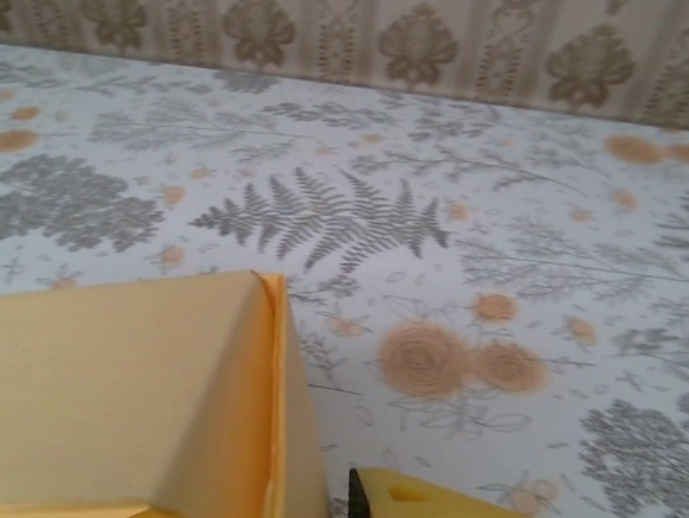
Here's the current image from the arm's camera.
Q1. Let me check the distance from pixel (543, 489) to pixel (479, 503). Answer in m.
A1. Looks like 0.176 m.

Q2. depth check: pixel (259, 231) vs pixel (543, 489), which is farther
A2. The more distant is pixel (259, 231).

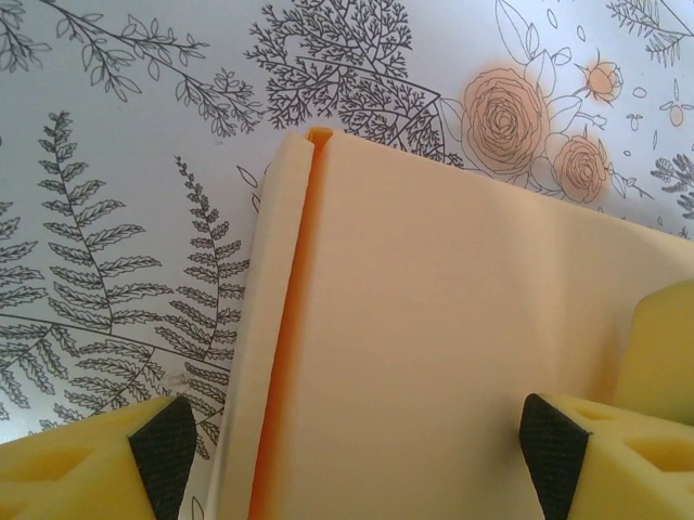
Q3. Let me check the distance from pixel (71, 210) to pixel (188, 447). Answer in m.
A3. Looks like 0.066 m.

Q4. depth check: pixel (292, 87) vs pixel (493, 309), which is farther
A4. The more distant is pixel (292, 87).

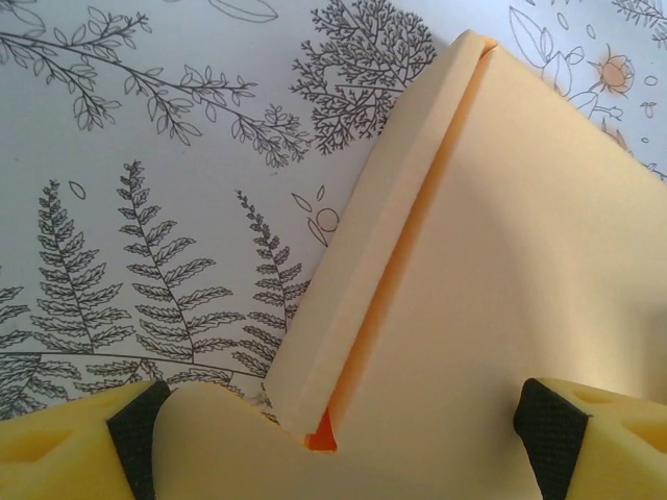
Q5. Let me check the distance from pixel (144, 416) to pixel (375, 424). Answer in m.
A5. Looks like 0.049 m.

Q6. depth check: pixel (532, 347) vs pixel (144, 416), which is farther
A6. The more distant is pixel (532, 347).

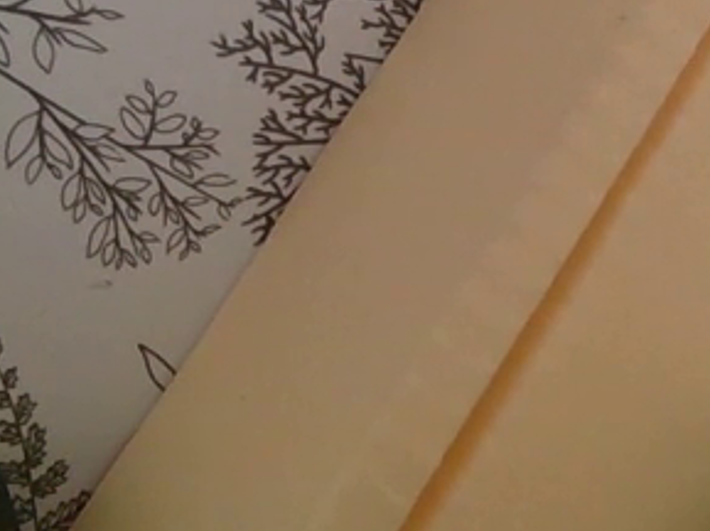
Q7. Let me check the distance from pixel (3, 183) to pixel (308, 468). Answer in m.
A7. Looks like 0.041 m.

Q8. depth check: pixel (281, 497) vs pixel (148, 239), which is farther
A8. The more distant is pixel (148, 239).

